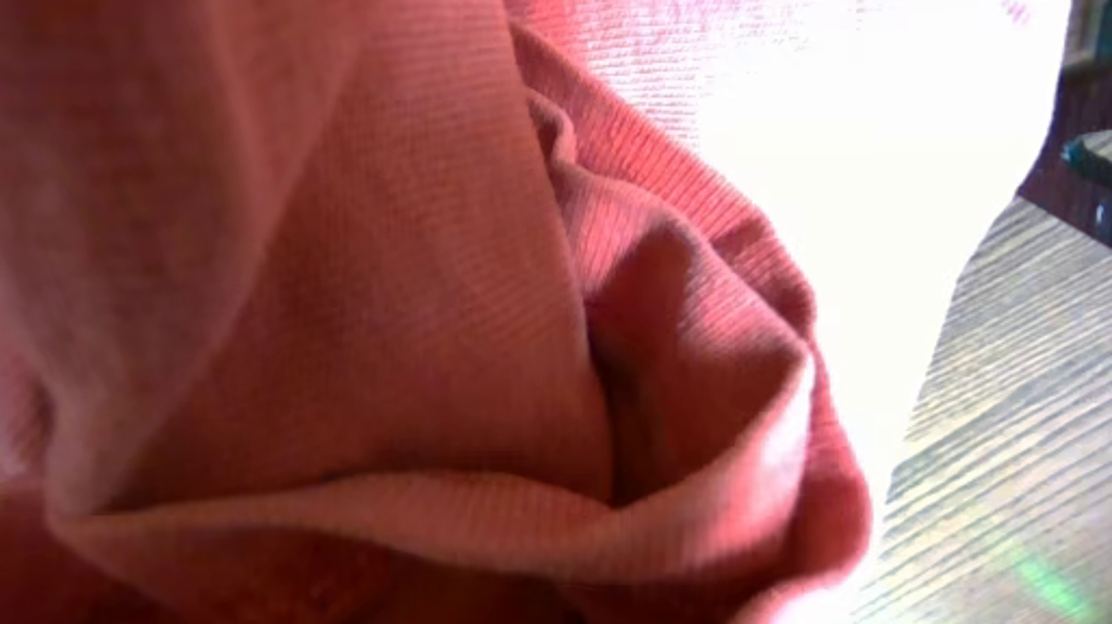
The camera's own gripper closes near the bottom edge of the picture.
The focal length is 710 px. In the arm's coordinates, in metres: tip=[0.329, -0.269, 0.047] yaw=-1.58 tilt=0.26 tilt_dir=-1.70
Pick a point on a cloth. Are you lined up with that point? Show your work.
Cloth: at (367, 555)
Spot straight below the gripper: (387, 398)
Offset right in the image ≈ -0.011 m
Offset up in the image ≈ 0.020 m, after correcting for the viewing angle (in raw pixels, the point is below the landing spot)
Image right, in the arm's axes = (cos(yaw), sin(yaw)) = (cos(-1.58), sin(-1.58)) = (-0.009, -1.000)
Image up, in the arm's axes = (-sin(yaw), cos(yaw)) = (1.000, -0.009)
Move = offset right × image right + offset up × image up = -0.011 × (-0.009, -1.000) + 0.020 × (1.000, -0.009) = (0.020, 0.011) m
Target = tip + move = (0.329, -0.269) + (0.020, 0.011) = (0.349, -0.258) m
Distance to move = √(0.020² + 0.011²) = 0.023 m
Lined up (within 0.02 m)? 0.023 ≥ 0.02, so no
